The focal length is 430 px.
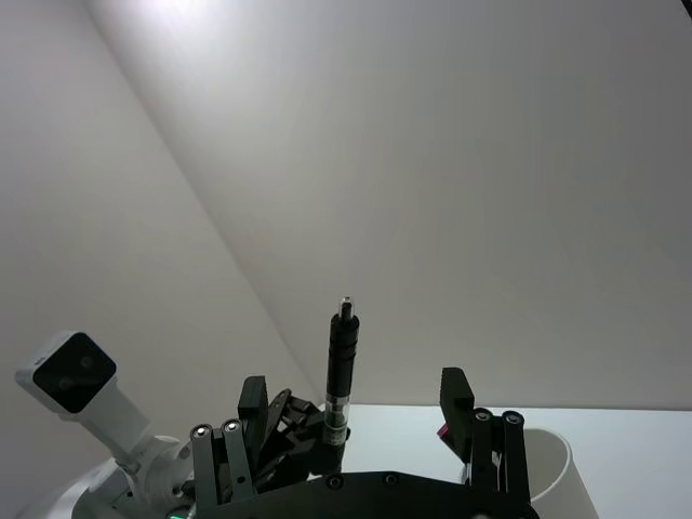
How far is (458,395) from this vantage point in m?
0.160

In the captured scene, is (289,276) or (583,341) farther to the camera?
(289,276)

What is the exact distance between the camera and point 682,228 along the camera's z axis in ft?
1.172

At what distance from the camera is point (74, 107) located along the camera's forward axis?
746 mm

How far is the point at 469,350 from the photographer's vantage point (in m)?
0.612

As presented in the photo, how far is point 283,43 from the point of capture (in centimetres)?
58.4

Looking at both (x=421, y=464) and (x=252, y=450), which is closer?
(x=252, y=450)

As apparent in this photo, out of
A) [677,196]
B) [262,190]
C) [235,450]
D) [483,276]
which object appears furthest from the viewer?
[262,190]

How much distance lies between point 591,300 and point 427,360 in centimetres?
30.1

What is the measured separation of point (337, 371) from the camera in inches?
7.15

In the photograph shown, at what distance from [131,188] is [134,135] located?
0.108m

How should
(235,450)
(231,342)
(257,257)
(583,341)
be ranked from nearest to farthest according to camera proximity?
1. (235,450)
2. (583,341)
3. (231,342)
4. (257,257)

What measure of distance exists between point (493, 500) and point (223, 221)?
3.086 feet

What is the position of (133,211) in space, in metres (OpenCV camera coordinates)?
(-0.389, -0.091, 0.788)

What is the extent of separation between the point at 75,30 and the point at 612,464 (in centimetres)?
103.9

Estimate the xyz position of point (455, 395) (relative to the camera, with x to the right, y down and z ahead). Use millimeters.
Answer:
(42, 51, 160)

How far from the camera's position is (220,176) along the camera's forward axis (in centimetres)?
89.1

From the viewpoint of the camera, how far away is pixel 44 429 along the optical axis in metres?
0.631

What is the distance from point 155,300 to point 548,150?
69.0 centimetres

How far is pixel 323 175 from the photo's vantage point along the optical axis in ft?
2.153

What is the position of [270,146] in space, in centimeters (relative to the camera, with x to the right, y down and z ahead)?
(-11.9, -18.8, 70.4)

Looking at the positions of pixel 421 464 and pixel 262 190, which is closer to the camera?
pixel 421 464

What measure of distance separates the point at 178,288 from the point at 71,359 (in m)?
0.569
